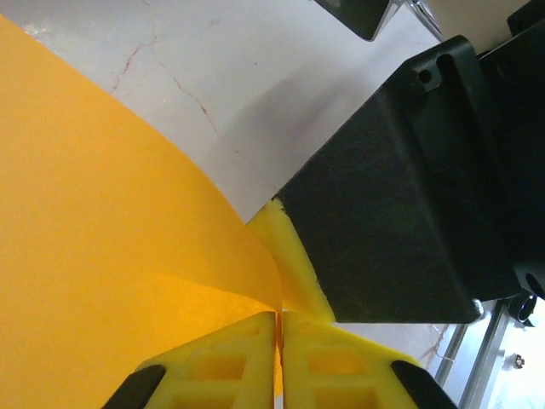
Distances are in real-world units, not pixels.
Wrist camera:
Q: So how far is point column 193, row 285 from point column 258, row 109?
A: Approx. 0.088 m
Q: Which is the closer of the two, point column 409, row 39 or point column 124, row 202?
A: Point column 124, row 202
Q: If you measured from the camera, would point column 150, row 313 or point column 419, row 115 be closer?
A: Point column 419, row 115
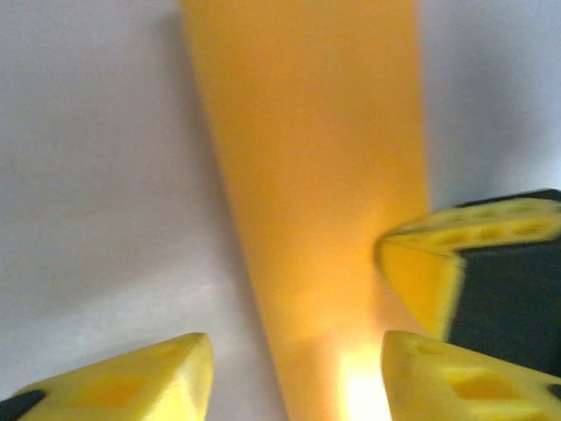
Q: So how far is point column 182, row 137 from point column 310, row 100?
A: Approx. 0.044 m
Q: Which is the closer of the two, point column 289, row 253 or point column 45, row 325?
A: Point column 45, row 325
Q: If you measured from the camera, would point column 245, row 280 or point column 128, row 131 be closer?
A: Point column 128, row 131
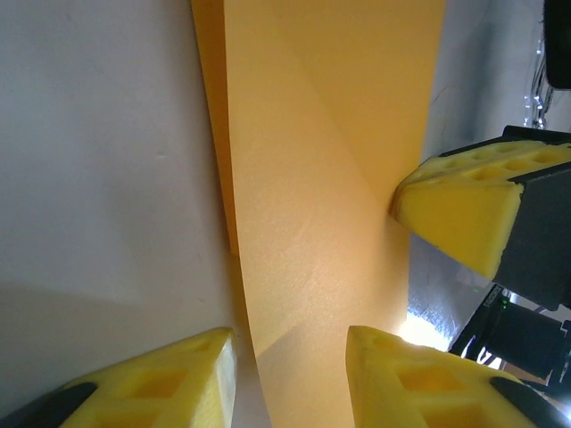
Q: So how far is point column 352, row 210 from point column 254, row 373?
A: Approx. 0.060 m
Q: Which is the closer of the two, point column 254, row 373 or point column 201, row 77?
A: Point column 201, row 77
Q: If you measured from the camera, would point column 156, row 193 or point column 352, row 210 be closer?
A: Point column 156, row 193
